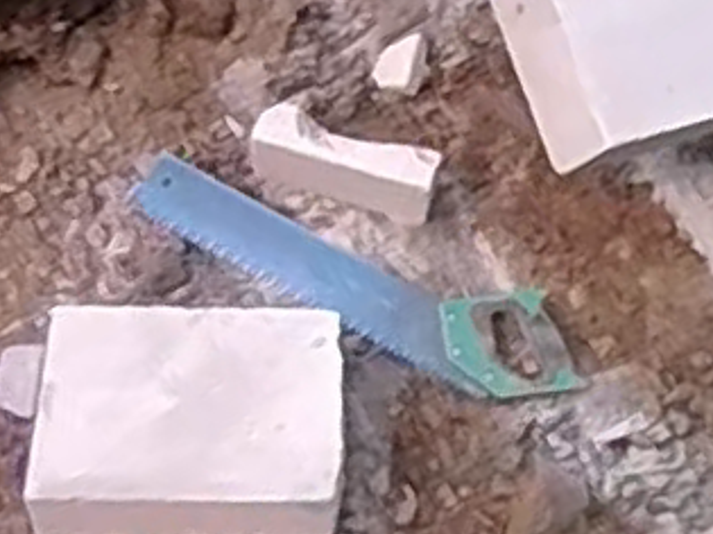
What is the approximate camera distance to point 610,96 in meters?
1.155

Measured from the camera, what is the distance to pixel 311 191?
1386mm

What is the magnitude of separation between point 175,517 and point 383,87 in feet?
1.712

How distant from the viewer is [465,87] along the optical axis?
1.455 metres

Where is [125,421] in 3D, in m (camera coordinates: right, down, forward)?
(-0.206, 0.137, 1.174)

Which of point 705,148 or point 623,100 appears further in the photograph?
point 705,148

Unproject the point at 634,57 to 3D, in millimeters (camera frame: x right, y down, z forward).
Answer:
(250, -189, 1164)

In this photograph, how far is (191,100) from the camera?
1.404 meters

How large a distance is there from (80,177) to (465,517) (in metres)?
0.529

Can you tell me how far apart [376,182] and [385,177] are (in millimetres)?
33

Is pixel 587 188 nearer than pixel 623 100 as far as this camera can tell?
No

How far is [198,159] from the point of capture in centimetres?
141.5

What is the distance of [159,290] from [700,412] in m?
0.556

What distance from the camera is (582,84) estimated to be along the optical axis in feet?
3.793

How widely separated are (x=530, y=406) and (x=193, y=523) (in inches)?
13.78

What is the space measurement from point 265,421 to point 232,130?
0.375 meters

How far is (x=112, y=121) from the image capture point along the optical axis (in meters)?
1.387

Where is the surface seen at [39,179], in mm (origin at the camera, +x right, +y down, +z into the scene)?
(-334, -92, 1367)

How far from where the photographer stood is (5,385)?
51.01 inches

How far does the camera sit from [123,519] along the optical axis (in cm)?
122.3
